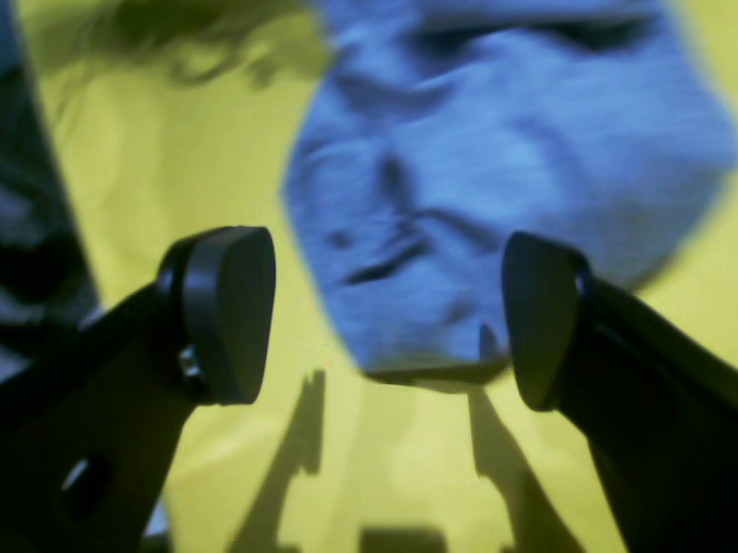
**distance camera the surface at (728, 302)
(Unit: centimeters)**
20.6 centimeters

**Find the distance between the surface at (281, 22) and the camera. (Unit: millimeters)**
340 millimeters

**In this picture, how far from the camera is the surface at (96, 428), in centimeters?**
6.3 centimeters

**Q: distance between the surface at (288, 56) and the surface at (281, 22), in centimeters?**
4.2 centimeters

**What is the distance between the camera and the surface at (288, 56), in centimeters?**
32.2 centimeters

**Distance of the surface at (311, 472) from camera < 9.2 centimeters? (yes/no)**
no

